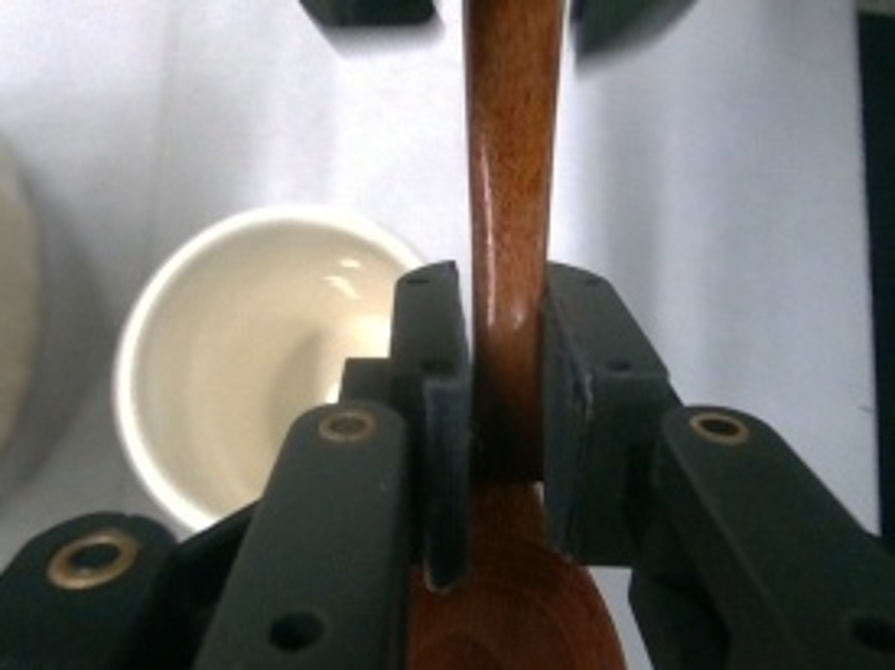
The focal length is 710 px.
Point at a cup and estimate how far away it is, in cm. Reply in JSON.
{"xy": [265, 304], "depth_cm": 15.5}
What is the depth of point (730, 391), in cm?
18.4
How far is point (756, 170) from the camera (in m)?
0.192
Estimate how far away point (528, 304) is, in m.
0.102
